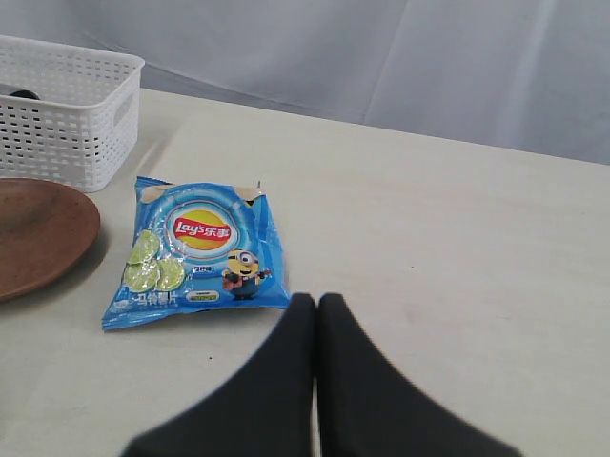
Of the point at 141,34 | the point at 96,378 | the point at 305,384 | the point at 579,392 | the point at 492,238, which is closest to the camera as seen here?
the point at 305,384

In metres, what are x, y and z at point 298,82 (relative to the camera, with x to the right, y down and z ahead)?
(-0.008, -0.197, 0.733)

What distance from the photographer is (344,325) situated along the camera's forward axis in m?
0.10

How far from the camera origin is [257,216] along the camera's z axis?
385mm

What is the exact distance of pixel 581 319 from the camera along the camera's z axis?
412 mm

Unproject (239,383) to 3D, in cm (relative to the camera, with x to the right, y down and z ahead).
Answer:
(-1.0, 2.8, 7.5)

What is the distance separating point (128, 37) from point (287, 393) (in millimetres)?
741

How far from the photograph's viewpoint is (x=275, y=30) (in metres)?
0.69

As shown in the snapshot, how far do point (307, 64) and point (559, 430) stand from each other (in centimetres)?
56.8

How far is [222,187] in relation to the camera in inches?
15.13

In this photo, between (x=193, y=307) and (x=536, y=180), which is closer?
(x=193, y=307)

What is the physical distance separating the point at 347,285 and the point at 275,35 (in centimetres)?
44.0

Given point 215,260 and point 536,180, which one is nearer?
point 215,260

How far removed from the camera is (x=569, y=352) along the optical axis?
0.38m

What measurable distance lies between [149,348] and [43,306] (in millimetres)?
85

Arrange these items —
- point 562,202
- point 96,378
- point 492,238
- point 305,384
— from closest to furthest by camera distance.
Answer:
point 305,384
point 96,378
point 492,238
point 562,202

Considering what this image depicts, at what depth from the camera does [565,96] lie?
734 mm

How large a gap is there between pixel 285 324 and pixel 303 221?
0.37 metres

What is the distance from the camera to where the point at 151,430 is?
275 mm

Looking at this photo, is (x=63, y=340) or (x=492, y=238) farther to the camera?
(x=492, y=238)

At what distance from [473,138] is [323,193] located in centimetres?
38.1

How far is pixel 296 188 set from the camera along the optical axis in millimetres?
518

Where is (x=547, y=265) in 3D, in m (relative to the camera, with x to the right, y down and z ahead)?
(0.242, 0.056, 0.471)
